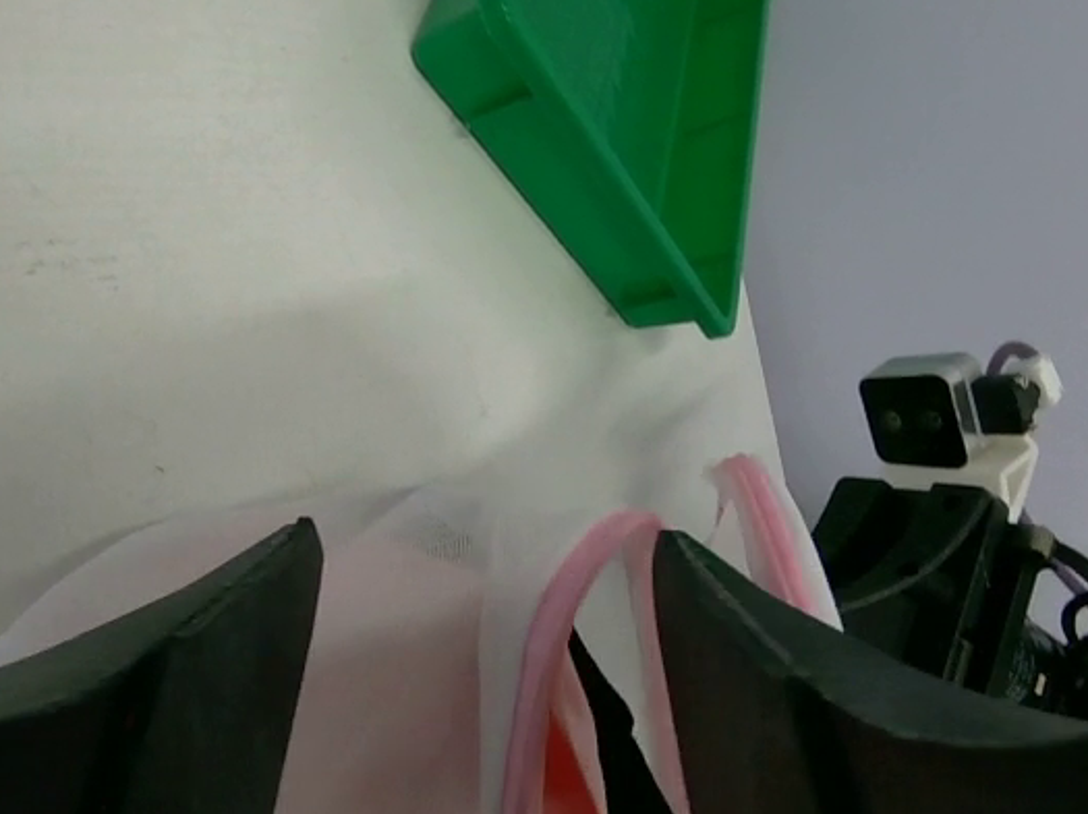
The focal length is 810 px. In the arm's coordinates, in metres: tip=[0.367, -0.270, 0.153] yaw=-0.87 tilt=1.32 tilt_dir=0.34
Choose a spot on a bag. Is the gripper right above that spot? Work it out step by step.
Bag: pixel (448, 802)
Going straight down, the gripper lands at: (105, 576)
Error right in the picture ≈ 0.150 m
Error up in the picture ≈ -0.078 m
Picture right, in the arm's axes = (cos(yaw), sin(yaw)) = (cos(-0.87), sin(-0.87)) = (0.645, -0.764)
Picture up, in the arm's axes = (-sin(yaw), cos(yaw)) = (0.764, 0.645)
Move = error right * picture right + error up * picture up = 0.150 * (0.645, -0.764) + (-0.078) * (0.764, 0.645) = (0.037, -0.165) m
Goal = tip + move = (0.367, -0.270) + (0.037, -0.165) = (0.404, -0.435) m
Length of the move = sqrt(0.037^2 + (-0.165)^2) = 0.169 m
Lined up (within 0.02 m)? 0.169 >= 0.02, so no
